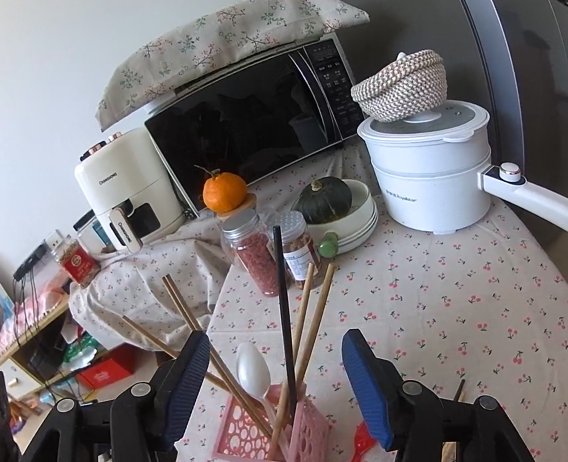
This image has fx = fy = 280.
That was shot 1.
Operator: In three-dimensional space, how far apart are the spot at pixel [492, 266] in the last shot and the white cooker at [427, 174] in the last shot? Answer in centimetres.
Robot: ~16.6 cm
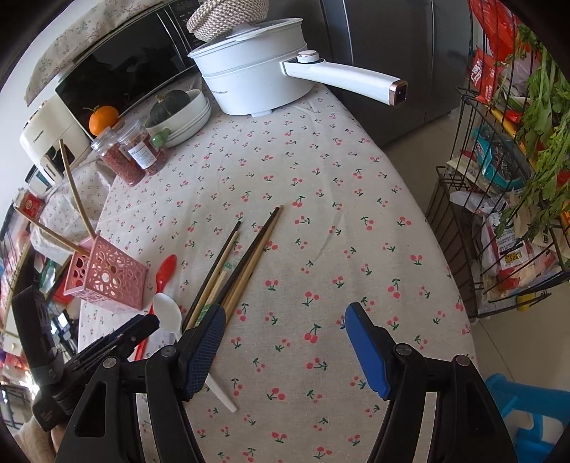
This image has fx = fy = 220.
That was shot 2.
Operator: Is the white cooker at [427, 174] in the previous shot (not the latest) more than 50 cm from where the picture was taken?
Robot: Nope
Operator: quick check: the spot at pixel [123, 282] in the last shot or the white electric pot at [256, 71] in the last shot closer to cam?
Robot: The spot at pixel [123, 282] in the last shot, I think.
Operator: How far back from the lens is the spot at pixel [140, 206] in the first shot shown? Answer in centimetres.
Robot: That's 60.5 cm.
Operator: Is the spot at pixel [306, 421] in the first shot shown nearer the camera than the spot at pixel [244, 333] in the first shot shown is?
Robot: Yep
